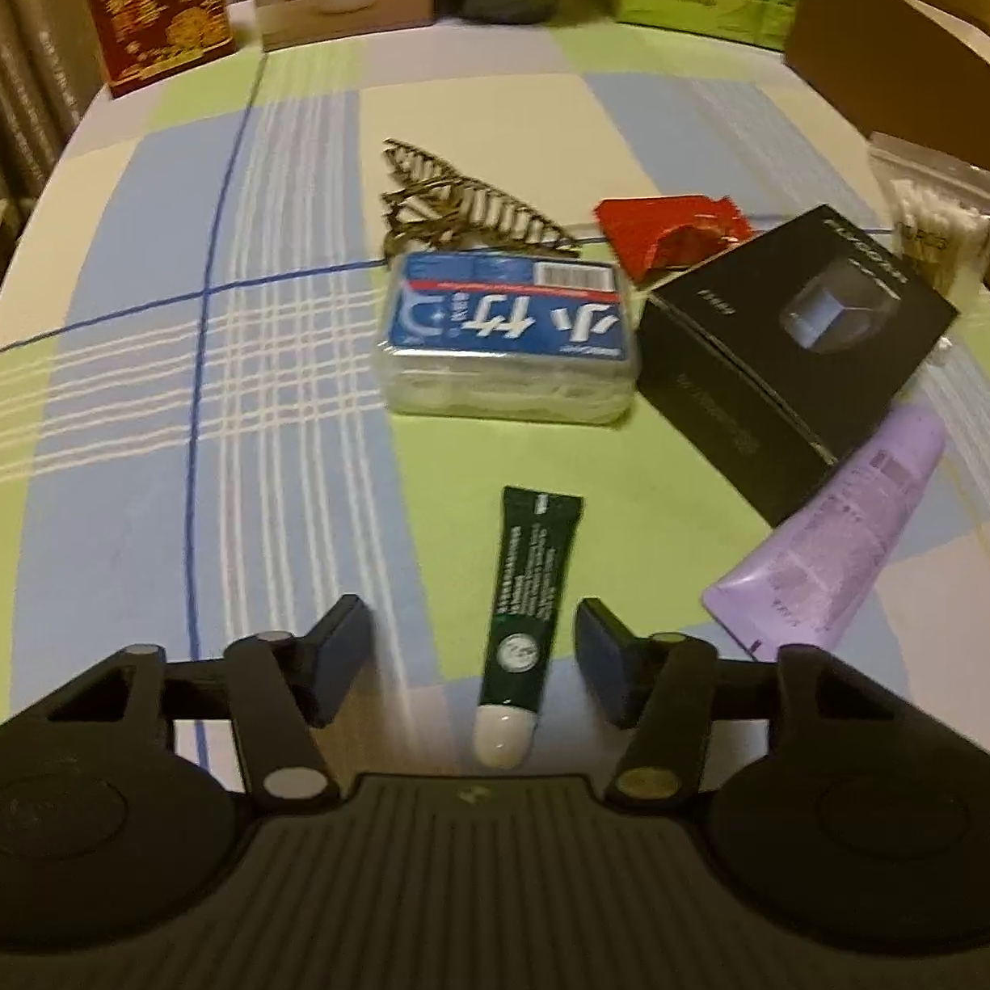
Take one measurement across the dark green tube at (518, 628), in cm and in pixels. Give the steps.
True size ≈ 1.8 cm
Edges: (490, 625), (555, 633)
Size in pixels = √((555 - 490)² + (633 - 625)²) = 65 px
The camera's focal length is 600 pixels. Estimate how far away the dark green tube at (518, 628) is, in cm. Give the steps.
Distance from the camera = focal length · true size / size in pixels = 600 · 1.8 / 65 = 16.6 cm
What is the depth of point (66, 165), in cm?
29.9
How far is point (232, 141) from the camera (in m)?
0.297
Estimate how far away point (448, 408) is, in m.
0.203
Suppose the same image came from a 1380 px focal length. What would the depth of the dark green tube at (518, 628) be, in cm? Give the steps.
Distance from the camera = focal length · true size / size in pixels = 1380 · 1.8 / 65 = 38.2 cm
